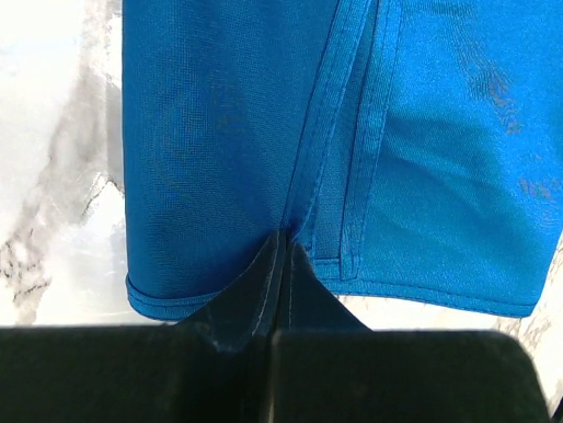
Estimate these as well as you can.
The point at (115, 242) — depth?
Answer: about 14.4 centimetres
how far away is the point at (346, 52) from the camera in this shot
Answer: about 13.0 centimetres
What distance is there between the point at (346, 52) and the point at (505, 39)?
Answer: about 5.5 centimetres
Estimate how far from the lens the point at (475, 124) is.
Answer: about 14.2 centimetres
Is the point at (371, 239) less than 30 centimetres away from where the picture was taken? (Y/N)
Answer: Y
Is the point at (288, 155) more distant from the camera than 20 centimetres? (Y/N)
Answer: N
